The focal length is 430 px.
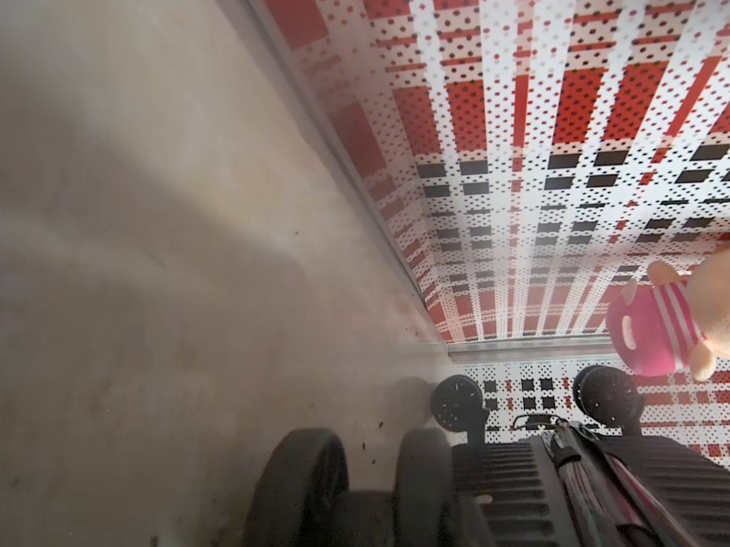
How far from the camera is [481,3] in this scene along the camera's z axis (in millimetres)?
202

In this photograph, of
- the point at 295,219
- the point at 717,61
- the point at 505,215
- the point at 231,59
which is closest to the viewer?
the point at 231,59

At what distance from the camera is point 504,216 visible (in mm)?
378

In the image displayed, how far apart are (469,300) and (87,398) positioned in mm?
529

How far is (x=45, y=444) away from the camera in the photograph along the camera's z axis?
0.232 feet

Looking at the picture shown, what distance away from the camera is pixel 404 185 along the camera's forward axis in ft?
1.117

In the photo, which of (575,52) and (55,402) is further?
(575,52)

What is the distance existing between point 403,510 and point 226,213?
0.082 m

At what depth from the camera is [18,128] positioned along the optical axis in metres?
0.071

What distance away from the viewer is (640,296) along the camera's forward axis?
1.289 ft

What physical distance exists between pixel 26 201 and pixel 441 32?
204mm

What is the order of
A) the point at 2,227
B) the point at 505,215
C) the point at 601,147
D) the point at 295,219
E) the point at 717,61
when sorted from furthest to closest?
the point at 505,215 > the point at 601,147 > the point at 717,61 > the point at 295,219 > the point at 2,227

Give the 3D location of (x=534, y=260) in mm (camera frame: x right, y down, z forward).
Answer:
(190, -14, 455)

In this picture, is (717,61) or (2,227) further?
(717,61)

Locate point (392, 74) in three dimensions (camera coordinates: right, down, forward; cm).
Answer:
(1.8, -10.7, 24.6)

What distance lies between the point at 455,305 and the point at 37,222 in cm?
54.3

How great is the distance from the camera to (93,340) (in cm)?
8.0

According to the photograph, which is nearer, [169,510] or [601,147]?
[169,510]

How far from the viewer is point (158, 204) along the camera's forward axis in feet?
0.317

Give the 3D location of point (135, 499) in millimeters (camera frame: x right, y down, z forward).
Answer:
(-42, 40, 85)

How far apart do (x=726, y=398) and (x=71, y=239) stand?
2.851 feet

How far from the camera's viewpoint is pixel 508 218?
1.250ft

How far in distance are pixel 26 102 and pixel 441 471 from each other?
0.096m
